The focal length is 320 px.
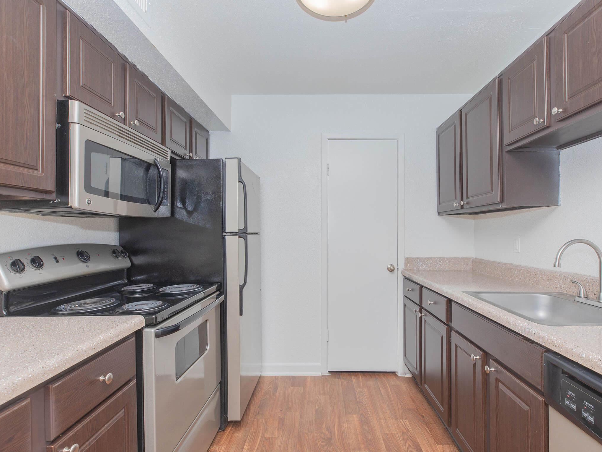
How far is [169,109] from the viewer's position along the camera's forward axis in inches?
85.2

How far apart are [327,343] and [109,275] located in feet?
5.89

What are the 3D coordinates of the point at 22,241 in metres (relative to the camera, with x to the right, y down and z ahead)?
(-1.27, 0.07, 1.54)

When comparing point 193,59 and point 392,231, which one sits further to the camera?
point 392,231

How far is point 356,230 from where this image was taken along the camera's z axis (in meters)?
2.84

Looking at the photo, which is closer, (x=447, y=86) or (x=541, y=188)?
(x=541, y=188)

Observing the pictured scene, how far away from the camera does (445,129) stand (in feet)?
8.39

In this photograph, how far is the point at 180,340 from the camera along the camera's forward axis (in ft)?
4.93

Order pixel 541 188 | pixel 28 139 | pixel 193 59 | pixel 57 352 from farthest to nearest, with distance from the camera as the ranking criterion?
pixel 193 59
pixel 541 188
pixel 28 139
pixel 57 352

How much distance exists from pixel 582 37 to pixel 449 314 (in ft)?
4.58

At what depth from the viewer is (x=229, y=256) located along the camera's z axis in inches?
80.1

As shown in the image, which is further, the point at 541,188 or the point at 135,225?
the point at 135,225

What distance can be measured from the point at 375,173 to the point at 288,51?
122cm

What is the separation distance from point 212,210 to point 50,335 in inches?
42.5

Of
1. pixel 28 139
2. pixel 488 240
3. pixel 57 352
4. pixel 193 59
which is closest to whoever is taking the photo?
pixel 57 352

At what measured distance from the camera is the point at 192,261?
2.05 metres

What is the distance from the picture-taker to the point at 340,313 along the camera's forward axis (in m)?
2.84

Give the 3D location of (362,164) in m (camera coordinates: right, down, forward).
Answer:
(0.55, -0.55, 2.85)

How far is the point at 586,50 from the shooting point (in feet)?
3.87

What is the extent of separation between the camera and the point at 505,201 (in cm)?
178

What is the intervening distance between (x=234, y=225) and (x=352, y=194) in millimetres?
1232

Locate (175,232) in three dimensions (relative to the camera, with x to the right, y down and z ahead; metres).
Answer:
(-0.78, 0.04, 2.05)

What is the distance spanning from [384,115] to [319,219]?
3.63 feet
